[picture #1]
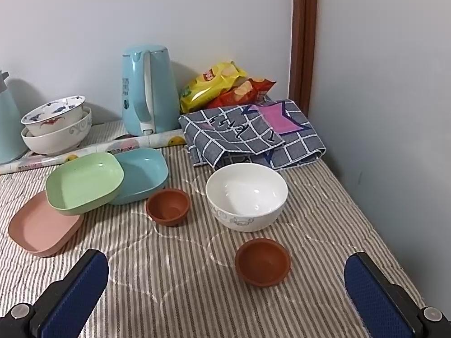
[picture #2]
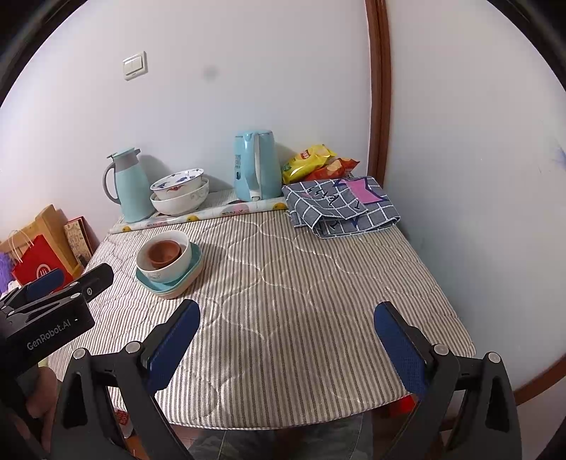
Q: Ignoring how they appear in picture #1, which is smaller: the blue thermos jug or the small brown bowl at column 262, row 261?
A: the small brown bowl
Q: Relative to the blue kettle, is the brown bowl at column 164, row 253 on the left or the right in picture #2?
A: left
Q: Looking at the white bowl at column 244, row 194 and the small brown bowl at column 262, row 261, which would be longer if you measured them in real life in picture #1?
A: the white bowl
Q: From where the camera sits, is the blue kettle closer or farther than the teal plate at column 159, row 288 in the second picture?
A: farther
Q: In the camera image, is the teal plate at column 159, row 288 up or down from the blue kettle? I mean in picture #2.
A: down
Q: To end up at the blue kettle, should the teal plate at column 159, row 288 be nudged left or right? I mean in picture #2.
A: right
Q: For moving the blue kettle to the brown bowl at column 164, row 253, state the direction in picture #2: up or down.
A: down
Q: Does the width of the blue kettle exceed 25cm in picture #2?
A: no
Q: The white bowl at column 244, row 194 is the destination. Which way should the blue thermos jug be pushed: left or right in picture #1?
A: right
